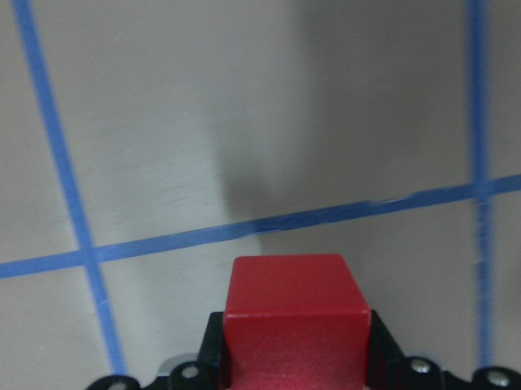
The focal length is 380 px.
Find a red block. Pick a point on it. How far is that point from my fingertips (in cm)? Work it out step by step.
Where the fingertips would meet: pixel (291, 331), depth ≈ 16.0 cm
Red block: pixel (297, 314), depth ≈ 13.5 cm
Forward = object depth - fingertip depth = 13.5 - 16.0 = -2.5 cm
Right of the fingertips ≈ 0.0 cm
Down from the fingertips ≈ -1.5 cm
Distance = √(forward² + right² + down²) = √((-2.5)² + 0.0² + (-1.5)²) = 2.9 cm
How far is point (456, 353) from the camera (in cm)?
27.1
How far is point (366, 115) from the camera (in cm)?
24.1
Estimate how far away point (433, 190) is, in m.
0.250
